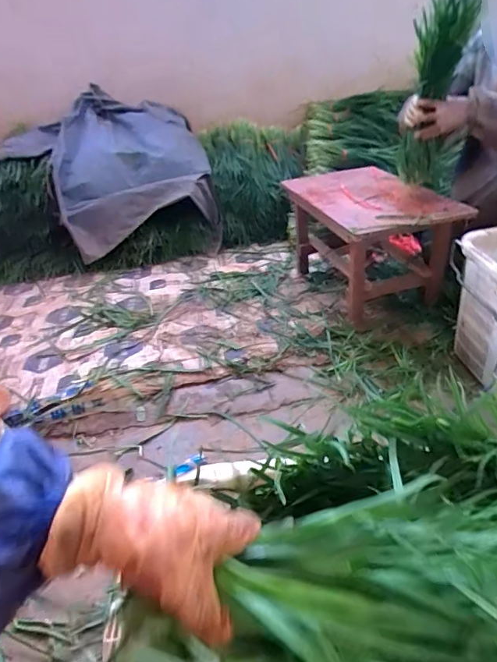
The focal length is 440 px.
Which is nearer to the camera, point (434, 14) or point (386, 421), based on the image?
point (386, 421)

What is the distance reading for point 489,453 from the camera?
0.519 m

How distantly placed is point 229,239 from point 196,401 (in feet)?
2.864

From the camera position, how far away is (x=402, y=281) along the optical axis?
4.170ft

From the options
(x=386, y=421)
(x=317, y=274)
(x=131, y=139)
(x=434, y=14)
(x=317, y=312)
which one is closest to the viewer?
(x=386, y=421)

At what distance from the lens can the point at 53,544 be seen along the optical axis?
0.247 meters

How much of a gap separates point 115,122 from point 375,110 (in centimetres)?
101.7

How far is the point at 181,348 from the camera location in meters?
1.295

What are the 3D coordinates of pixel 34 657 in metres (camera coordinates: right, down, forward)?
(-0.353, 0.542, 0.733)

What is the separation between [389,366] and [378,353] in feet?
0.165

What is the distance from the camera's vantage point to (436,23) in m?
1.001

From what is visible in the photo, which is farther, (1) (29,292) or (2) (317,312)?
(1) (29,292)

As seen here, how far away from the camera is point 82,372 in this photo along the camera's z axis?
125.2 cm

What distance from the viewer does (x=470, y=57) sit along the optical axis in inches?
46.26

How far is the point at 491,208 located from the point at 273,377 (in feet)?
2.465

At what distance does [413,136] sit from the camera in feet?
3.734

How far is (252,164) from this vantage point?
5.959ft

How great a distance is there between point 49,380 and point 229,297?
605mm

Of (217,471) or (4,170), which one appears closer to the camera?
(217,471)

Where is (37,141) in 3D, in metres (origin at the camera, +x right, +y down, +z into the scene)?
(-0.764, -0.686, 1.642)

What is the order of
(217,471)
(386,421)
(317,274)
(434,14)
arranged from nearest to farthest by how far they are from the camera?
1. (386,421)
2. (217,471)
3. (434,14)
4. (317,274)

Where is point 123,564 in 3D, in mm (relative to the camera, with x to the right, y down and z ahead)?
(-72, 135, 254)

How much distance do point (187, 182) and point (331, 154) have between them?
0.566 m
